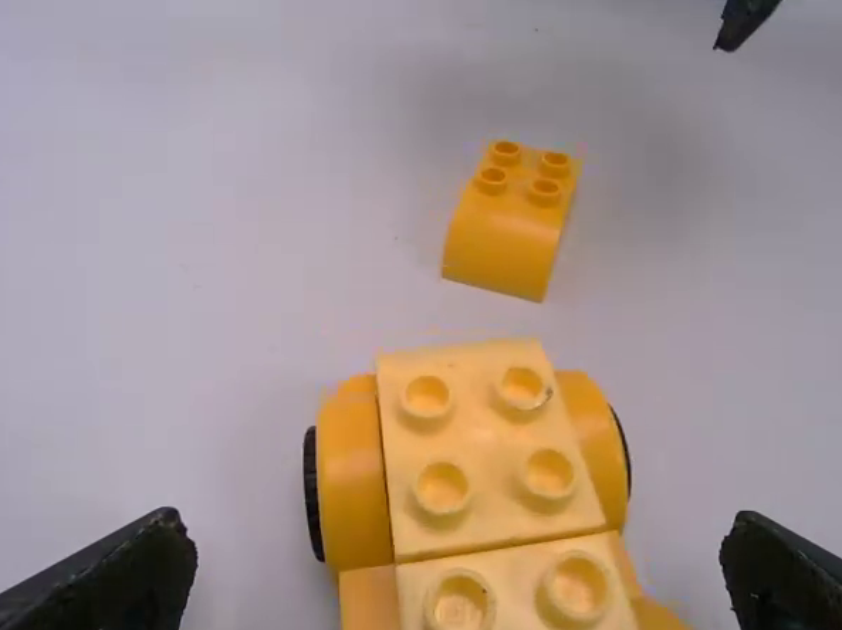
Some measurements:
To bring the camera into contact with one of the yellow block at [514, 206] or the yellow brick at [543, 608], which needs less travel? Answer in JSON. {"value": "the yellow brick"}
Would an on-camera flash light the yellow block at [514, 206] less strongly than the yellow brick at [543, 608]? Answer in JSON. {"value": "yes"}
